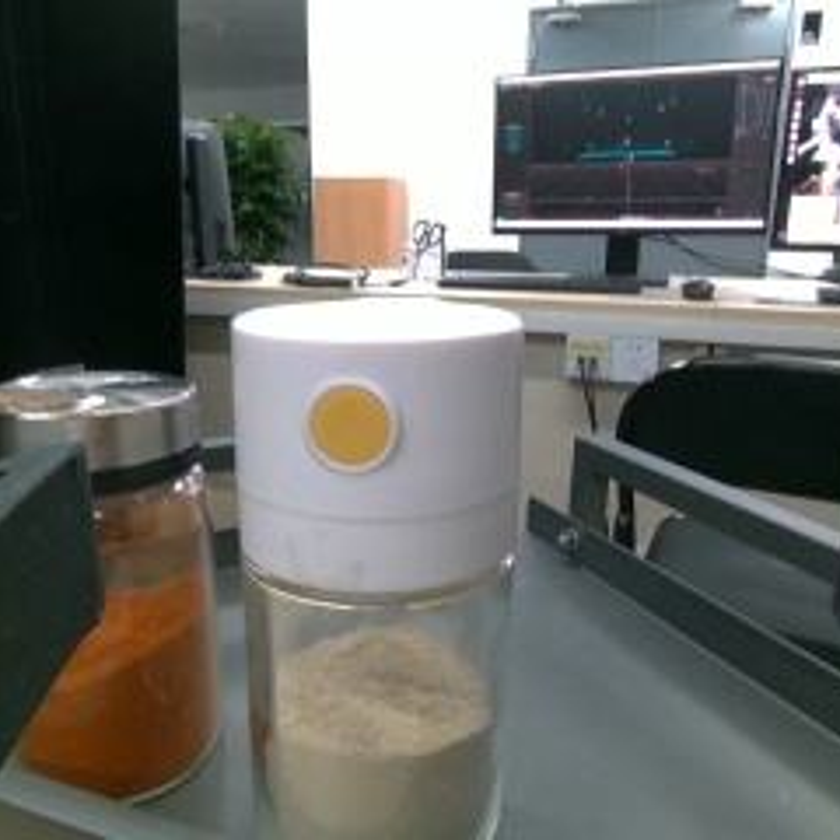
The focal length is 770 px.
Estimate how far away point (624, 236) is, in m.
1.761
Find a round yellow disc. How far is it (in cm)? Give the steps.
Position in the image: (351, 411)
Endpoints: (309, 427), (393, 427)
Apparent size = 393 - 309 = 84 px
Actual size ~ 1.6 cm
Depth = focal length * actual size / apparent size = 770 * 1.6 / 84 = 14.7 cm
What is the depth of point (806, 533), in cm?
24.2
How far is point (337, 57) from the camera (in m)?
3.827
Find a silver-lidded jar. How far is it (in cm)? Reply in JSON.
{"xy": [124, 726], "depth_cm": 20.4}
